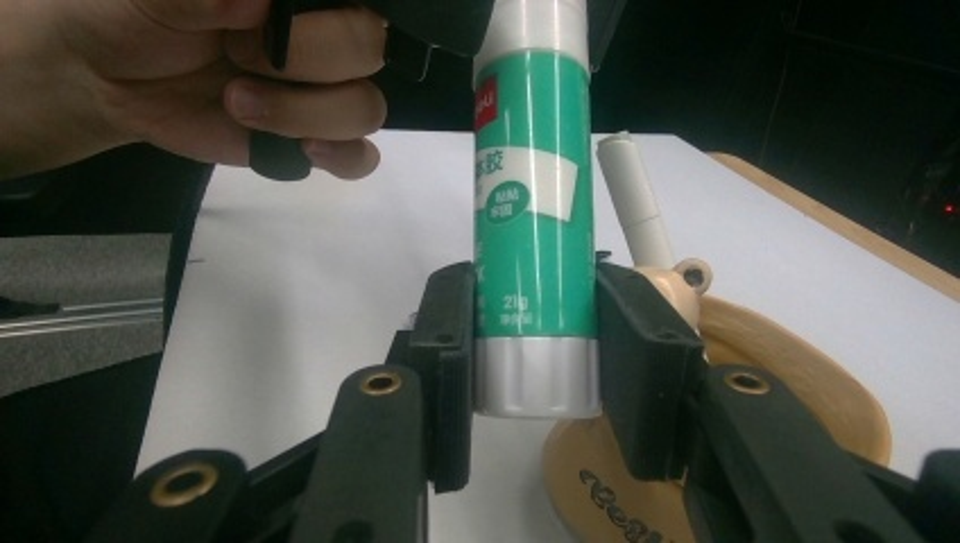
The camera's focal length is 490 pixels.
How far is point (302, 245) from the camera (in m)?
0.298
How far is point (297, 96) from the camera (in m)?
0.171
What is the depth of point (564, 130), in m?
0.096
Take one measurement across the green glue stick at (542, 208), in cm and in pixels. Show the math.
Actual size: about 2.2 cm
Edges: (477, 209), (592, 208)
Size in the image = sqrt((592 - 477)^2 + (209 - 208)^2) = 115 px
